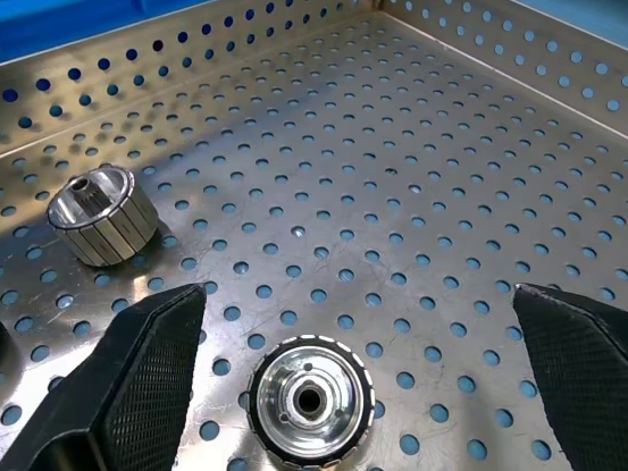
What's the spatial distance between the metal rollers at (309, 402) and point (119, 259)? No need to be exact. 98 mm.
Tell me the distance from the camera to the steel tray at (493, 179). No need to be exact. 224 mm.
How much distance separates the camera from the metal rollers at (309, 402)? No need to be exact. 125 mm.
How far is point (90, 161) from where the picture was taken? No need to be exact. 220 mm.
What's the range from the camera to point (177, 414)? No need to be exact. 80 mm.
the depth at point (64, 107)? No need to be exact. 226 mm.
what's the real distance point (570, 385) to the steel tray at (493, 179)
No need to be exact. 160 mm.
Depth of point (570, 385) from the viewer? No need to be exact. 79 mm.
